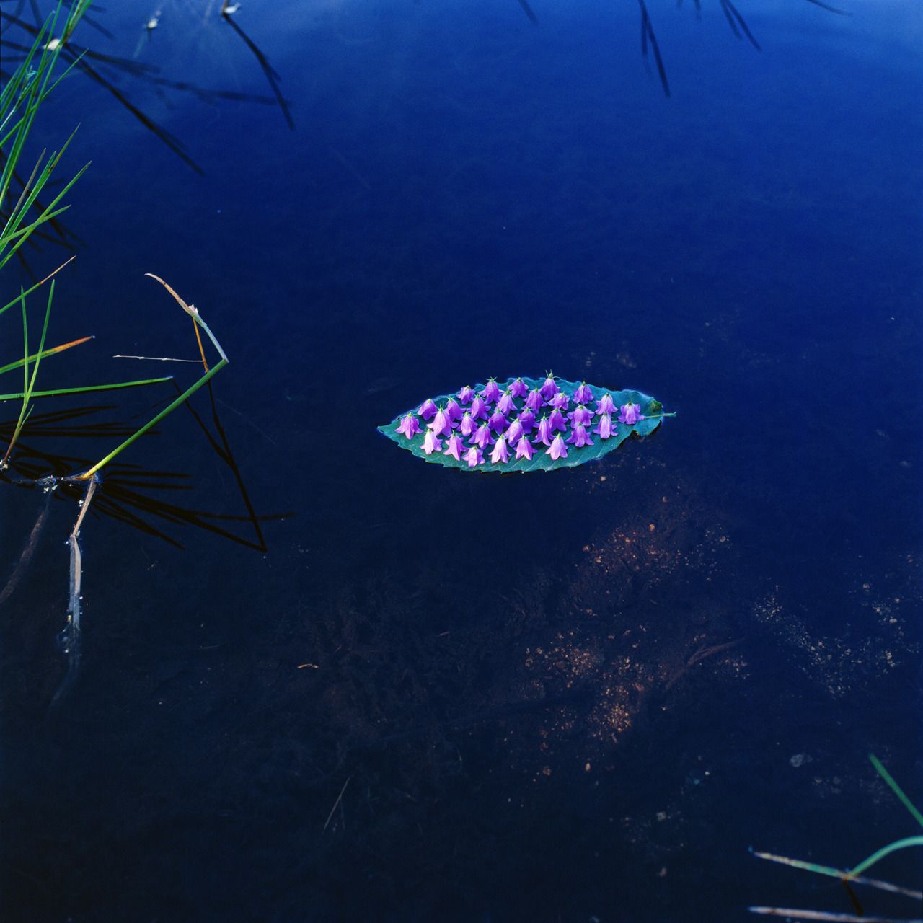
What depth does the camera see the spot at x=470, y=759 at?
about 73.3 cm
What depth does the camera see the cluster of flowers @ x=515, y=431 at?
about 86.9 cm
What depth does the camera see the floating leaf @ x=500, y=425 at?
about 87.9 cm
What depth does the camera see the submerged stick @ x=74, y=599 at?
about 80.1 cm
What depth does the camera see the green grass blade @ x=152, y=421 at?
about 86.7 cm
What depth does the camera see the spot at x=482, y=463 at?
about 86.1 cm
